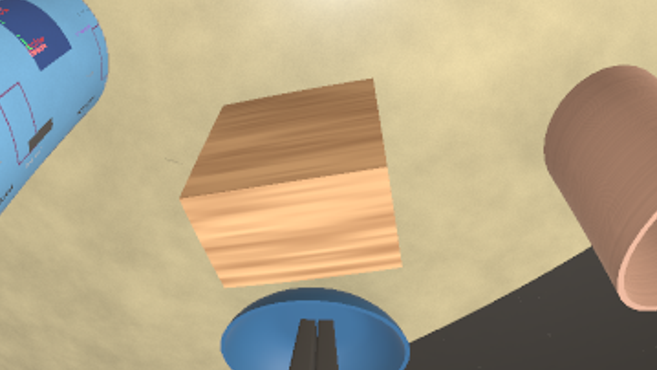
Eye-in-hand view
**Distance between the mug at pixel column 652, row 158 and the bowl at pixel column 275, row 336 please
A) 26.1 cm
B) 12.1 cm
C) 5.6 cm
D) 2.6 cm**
A

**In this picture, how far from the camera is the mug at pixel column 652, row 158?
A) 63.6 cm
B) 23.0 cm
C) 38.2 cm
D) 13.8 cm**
D

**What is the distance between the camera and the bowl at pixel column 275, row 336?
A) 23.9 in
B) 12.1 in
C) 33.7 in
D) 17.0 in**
B

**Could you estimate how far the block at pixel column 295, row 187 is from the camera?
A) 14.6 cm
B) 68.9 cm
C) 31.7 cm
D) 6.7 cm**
A

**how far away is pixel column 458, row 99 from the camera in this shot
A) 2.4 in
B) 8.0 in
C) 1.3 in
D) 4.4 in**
B

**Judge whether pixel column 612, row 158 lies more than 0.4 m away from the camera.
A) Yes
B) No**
B

